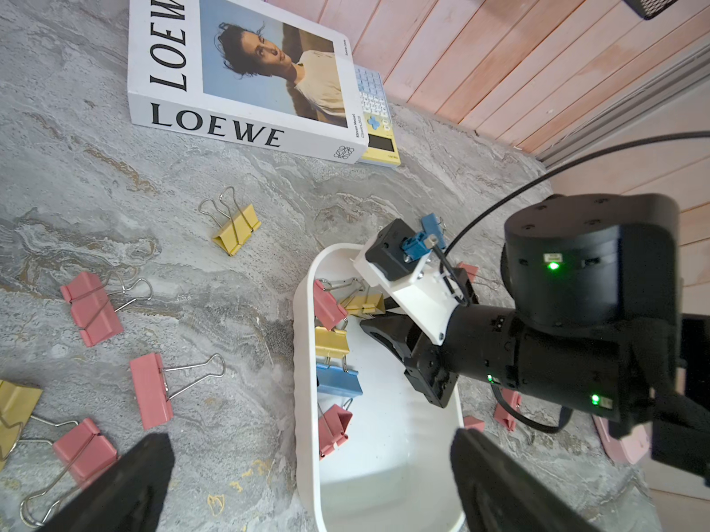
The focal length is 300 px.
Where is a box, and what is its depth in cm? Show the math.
Pixel: (240, 72)
Edge pixels: (128, 49), (358, 91)
Apparent size = sqrt((358 - 128)^2 + (91 - 49)^2) = 234 px
Actual size: about 26.1 cm
Depth = focal length * actual size / apparent size = 300 * 26.1 / 234 = 33.5 cm
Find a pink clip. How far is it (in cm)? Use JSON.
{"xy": [329, 311], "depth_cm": 30.2}
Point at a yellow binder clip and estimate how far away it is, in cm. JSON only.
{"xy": [237, 229], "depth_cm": 30.0}
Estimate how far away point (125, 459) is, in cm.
7.9
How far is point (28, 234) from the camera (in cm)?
24.0
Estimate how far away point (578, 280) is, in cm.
14.7
